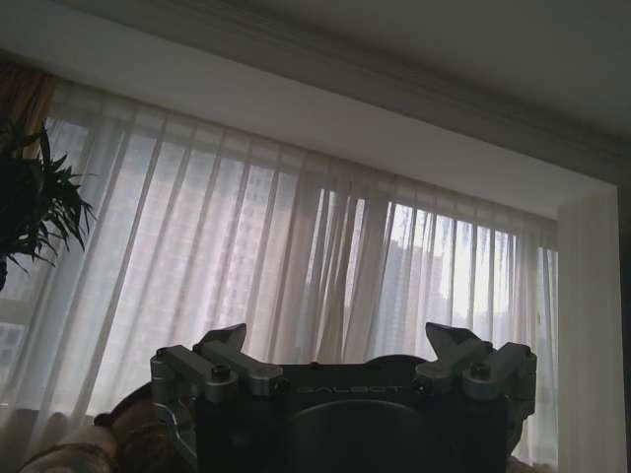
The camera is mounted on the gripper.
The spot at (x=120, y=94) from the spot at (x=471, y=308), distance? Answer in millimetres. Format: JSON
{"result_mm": 2742}

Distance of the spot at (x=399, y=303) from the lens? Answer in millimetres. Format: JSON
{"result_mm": 2724}

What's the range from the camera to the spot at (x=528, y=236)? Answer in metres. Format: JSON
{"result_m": 3.155}

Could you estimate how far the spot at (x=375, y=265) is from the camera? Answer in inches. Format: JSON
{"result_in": 107.4}

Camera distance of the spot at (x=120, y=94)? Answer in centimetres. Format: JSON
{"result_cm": 228.0}

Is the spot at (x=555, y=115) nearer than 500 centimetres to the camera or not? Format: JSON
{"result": true}

